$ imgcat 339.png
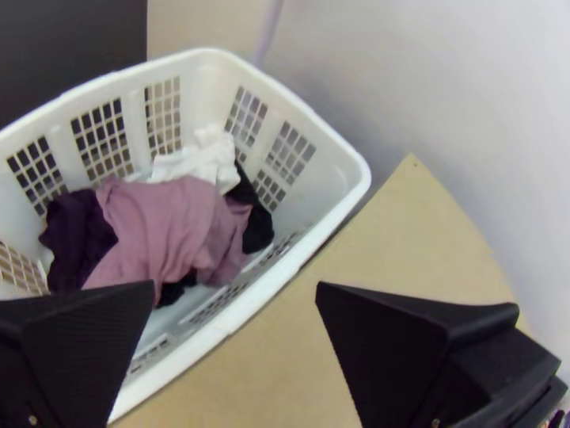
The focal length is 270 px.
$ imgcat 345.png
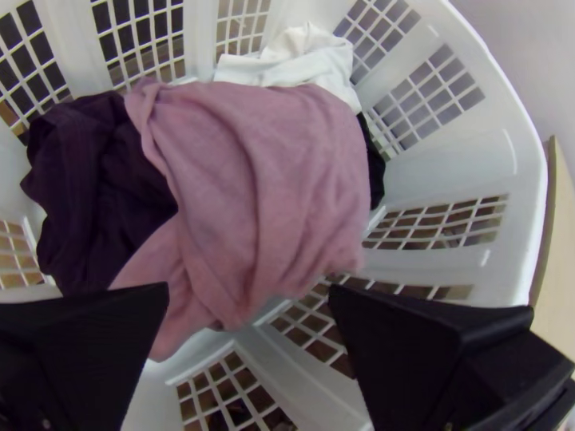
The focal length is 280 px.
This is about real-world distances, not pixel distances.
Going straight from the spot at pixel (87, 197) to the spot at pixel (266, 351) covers 19.9 cm.
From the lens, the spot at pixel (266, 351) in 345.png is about 22.6 cm away.
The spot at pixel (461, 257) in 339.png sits 39.8 cm from the camera.
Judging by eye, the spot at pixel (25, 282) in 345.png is 16.8 cm from the camera.
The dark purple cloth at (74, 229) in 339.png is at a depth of 32.3 cm.
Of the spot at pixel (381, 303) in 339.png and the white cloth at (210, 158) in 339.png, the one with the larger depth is the white cloth at (210, 158) in 339.png.
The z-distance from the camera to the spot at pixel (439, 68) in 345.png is 26.8 cm.
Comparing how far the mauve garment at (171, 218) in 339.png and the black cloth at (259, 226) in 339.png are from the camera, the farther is the black cloth.
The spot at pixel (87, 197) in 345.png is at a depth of 16.6 cm.
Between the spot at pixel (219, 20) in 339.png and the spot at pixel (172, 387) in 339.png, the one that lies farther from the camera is the spot at pixel (219, 20) in 339.png.
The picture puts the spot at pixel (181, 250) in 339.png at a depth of 33.1 cm.
